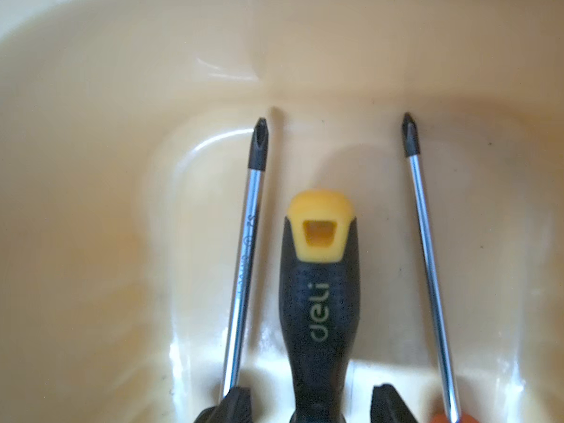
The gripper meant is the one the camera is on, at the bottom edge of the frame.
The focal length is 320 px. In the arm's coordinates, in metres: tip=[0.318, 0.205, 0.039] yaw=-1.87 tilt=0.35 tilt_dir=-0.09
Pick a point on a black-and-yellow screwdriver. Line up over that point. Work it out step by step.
Black-and-yellow screwdriver: at (319, 299)
Going straight down, the gripper lands at: (316, 406)
Gap right in the image ~ 0.000 m
Gap up in the image ~ 0.033 m
Image right, in the arm's axes = (cos(yaw), sin(yaw)) = (cos(-1.87), sin(-1.87)) = (-0.295, -0.956)
Image up, in the arm's axes = (-sin(yaw), cos(yaw)) = (0.956, -0.295)
Move = gap right * image right + gap up * image up = 0.000 * (-0.295, -0.956) + 0.033 * (0.956, -0.295) = (0.032, -0.010) m
Target = tip + move = (0.318, 0.205) + (0.032, -0.010) = (0.350, 0.195) m
Distance to move = sqrt(0.032**2 + (-0.010)**2) = 0.034 m
Lined up to begin with (within 0.02 m)? 0.034 >= 0.02, so no
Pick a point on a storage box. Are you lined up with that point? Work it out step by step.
Storage box: at (21, 192)
Going straight down, the gripper lands at: (316, 406)
Gap right in the image ~ -0.064 m
Gap up in the image ~ 0.060 m
Image right, in the arm's axes = (cos(yaw), sin(yaw)) = (cos(-1.87), sin(-1.87)) = (-0.295, -0.956)
Image up, in the arm's axes = (-sin(yaw), cos(yaw)) = (0.956, -0.295)
Move = gap right * image right + gap up * image up = -0.064 * (-0.295, -0.956) + 0.060 * (0.956, -0.295) = (0.076, 0.043) m
Target = tip + move = (0.318, 0.205) + (0.076, 0.043) = (0.394, 0.248) m
Distance to move = sqrt(0.076**2 + 0.043**2) = 0.087 m
Lined up (within 0.02 m)? 0.087 >= 0.02, so no
